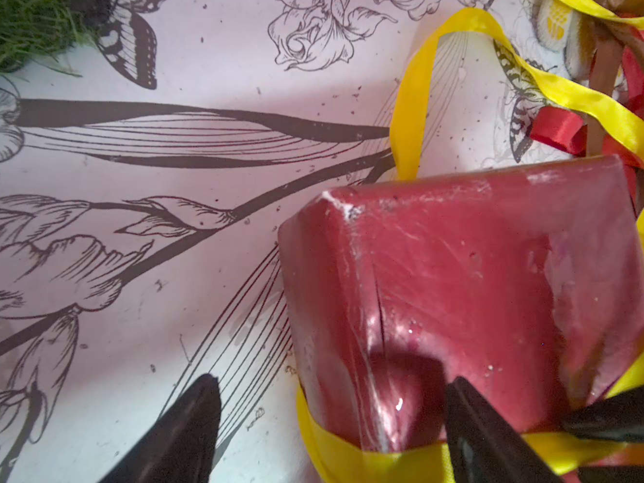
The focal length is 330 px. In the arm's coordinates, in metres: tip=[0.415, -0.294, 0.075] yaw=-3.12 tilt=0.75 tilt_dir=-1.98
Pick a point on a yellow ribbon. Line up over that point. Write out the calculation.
Yellow ribbon: pixel (378, 469)
Going straight down, the gripper lands at: (335, 394)
Offset right in the picture ≈ 0.008 m
Offset up in the picture ≈ -0.015 m
Picture right, in the arm's axes = (cos(yaw), sin(yaw)) = (cos(-3.12), sin(-3.12)) = (-1.000, -0.022)
Picture up, in the arm's axes = (-sin(yaw), cos(yaw)) = (0.022, -1.000)
Move = offset right · picture right + offset up · picture up = 0.008 · (-1.000, -0.022) + (-0.015) · (0.022, -1.000) = (-0.008, 0.015) m
Goal = tip + move = (0.415, -0.294) + (-0.008, 0.015) = (0.407, -0.279) m
Distance to move = √((-0.008)² + 0.015²) = 0.017 m
Lined up before the move (within 0.02 m)? 0.017 < 0.02, so yes
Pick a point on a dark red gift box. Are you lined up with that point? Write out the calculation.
Dark red gift box: pixel (489, 276)
Going straight down, the gripper lands at: (335, 394)
Offset right in the picture ≈ 0.045 m
Offset up in the picture ≈ 0.031 m
Picture right, in the arm's axes = (cos(yaw), sin(yaw)) = (cos(-3.12), sin(-3.12)) = (-1.000, -0.022)
Picture up, in the arm's axes = (-sin(yaw), cos(yaw)) = (0.022, -1.000)
Move = offset right · picture right + offset up · picture up = 0.045 · (-1.000, -0.022) + 0.031 · (0.022, -1.000) = (-0.044, -0.032) m
Goal = tip + move = (0.415, -0.294) + (-0.044, -0.032) = (0.371, -0.326) m
Distance to move = √((-0.044)² + (-0.032)²) = 0.054 m
Lined up (within 0.02 m)? 0.054 ≥ 0.02, so no
